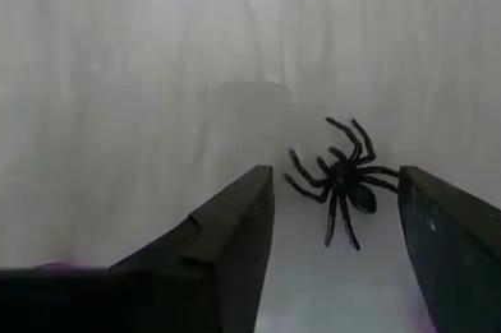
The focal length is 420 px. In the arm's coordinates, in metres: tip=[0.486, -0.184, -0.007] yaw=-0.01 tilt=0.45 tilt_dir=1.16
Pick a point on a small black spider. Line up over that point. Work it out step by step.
Small black spider: at (341, 181)
Spot straight below the gripper: (337, 183)
Error right in the picture ≈ -0.003 m
Error up in the picture ≈ 0.001 m
Picture right, in the arm's axes = (cos(yaw), sin(yaw)) = (cos(-0.01), sin(-0.01)) = (1.000, -0.010)
Picture up, in the arm's axes = (-sin(yaw), cos(yaw)) = (0.010, 1.000)
Move = error right · picture right + error up · picture up = -0.003 · (1.000, -0.010) + 0.001 · (0.010, 1.000) = (-0.003, 0.001) m
Target = tip + move = (0.486, -0.184) + (-0.003, 0.001) = (0.483, -0.183) m
Distance to move = √((-0.003)² + 0.001²) = 0.003 m
Lined up to begin with (within 0.02 m)? 0.003 < 0.02, so yes
